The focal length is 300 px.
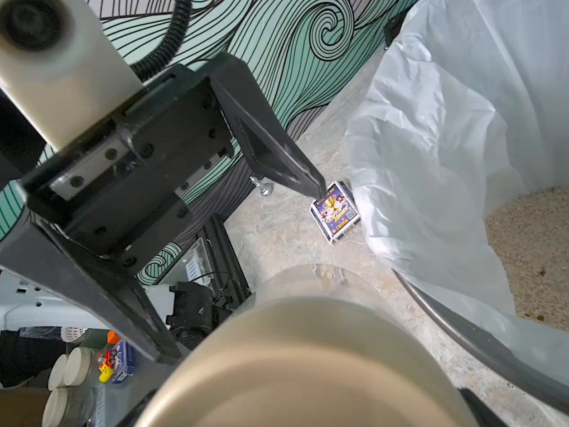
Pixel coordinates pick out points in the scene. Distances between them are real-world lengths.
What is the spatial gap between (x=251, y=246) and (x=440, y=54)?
0.52m

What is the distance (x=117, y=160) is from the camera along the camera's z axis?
0.538 feet

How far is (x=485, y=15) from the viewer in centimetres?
20.5

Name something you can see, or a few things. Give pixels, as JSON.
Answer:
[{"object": "lid", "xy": [300, 411]}]

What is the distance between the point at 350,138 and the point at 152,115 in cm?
10.9

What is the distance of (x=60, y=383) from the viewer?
776 millimetres

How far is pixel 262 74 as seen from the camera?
26.48 inches

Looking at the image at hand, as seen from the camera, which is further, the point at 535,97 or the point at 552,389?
the point at 535,97

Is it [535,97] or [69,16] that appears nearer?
[69,16]

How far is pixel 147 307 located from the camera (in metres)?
0.16

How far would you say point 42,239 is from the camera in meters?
0.14

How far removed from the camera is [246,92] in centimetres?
16.1

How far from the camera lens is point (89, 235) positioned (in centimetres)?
16.3

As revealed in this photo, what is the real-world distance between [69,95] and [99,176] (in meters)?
0.04

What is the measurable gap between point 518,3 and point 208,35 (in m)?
0.53

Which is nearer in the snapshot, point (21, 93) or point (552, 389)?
point (552, 389)

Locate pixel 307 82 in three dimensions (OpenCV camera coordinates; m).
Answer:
(0.057, -0.280, 0.723)

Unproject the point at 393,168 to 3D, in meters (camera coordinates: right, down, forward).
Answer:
(0.066, -0.025, 0.179)
